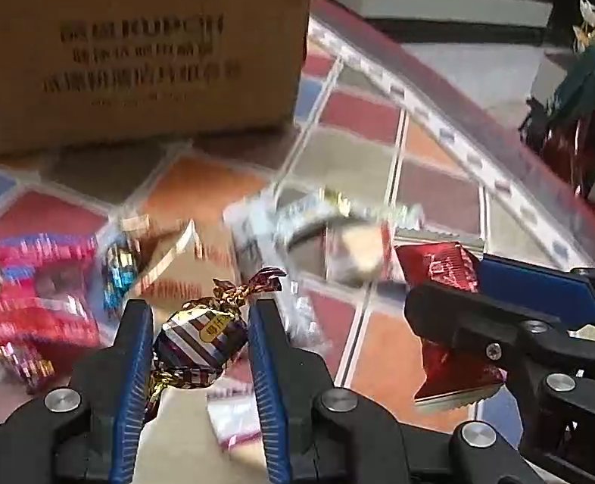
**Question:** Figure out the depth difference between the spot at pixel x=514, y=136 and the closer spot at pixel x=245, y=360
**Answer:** roughly 191 millimeters

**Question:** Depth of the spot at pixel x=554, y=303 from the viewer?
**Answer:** roughly 146 millimeters

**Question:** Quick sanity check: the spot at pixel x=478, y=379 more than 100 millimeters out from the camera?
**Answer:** yes

